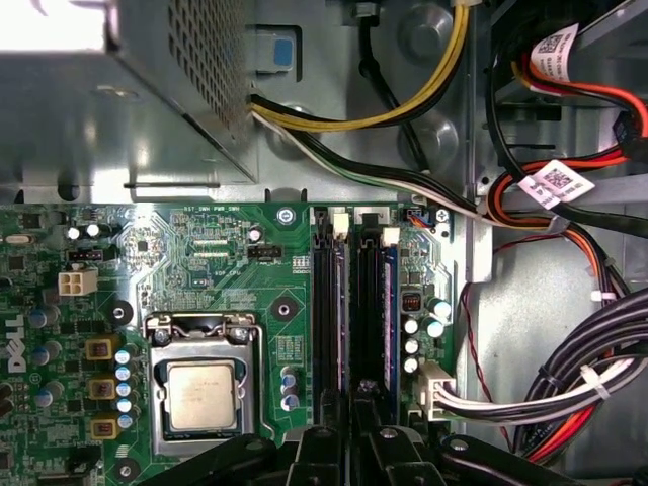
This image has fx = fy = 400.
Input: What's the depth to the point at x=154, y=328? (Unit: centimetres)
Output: I'd estimate 18.2 centimetres.
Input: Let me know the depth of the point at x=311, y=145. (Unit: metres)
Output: About 0.175 metres from the camera.
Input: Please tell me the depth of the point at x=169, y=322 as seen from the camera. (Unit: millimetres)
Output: About 182 millimetres.
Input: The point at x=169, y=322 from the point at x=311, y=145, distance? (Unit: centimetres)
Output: Around 10.2 centimetres, point to point.
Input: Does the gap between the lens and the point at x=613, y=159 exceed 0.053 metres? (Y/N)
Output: Y.
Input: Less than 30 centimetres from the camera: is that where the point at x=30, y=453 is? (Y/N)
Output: Y.
